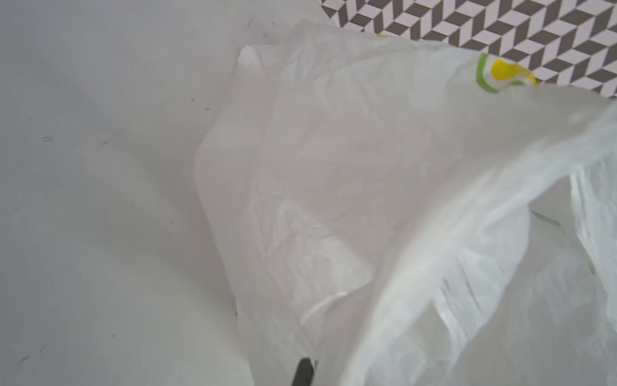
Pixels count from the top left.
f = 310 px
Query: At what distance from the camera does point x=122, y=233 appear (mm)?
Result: 192 millimeters or so.
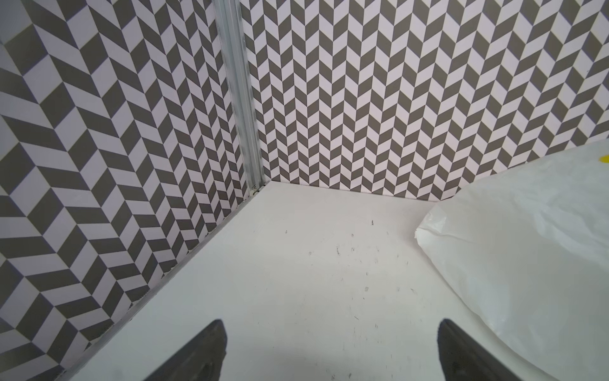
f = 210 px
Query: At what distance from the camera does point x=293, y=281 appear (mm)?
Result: 280 millimeters or so.
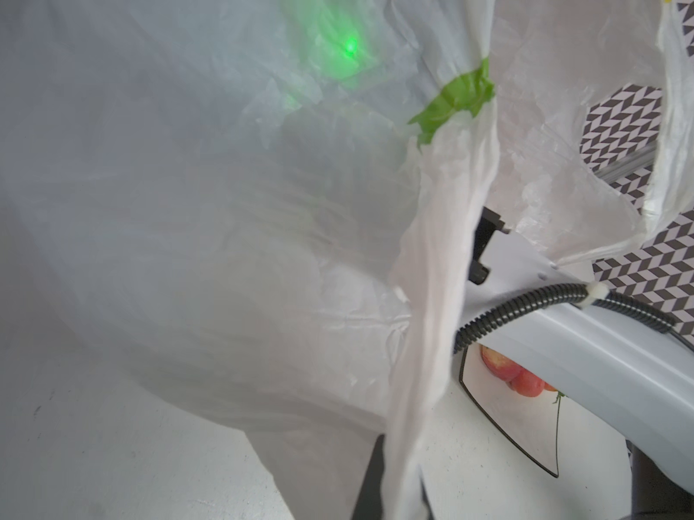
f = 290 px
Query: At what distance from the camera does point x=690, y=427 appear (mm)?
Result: 133 millimeters or so.
